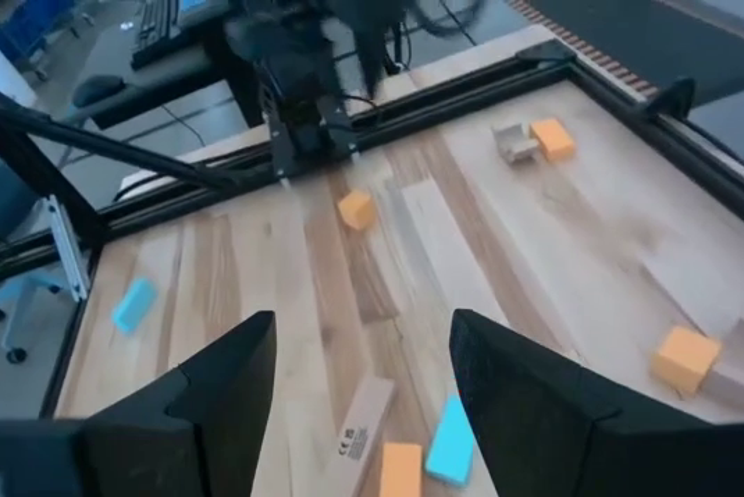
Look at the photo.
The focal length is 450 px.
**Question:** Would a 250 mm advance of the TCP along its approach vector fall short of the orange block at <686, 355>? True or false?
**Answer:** false

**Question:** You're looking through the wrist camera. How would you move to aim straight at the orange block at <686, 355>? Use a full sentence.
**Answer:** To line the gripper up with the orange block at <686, 355>, it should move 251 mm to the right and 125 mm down.

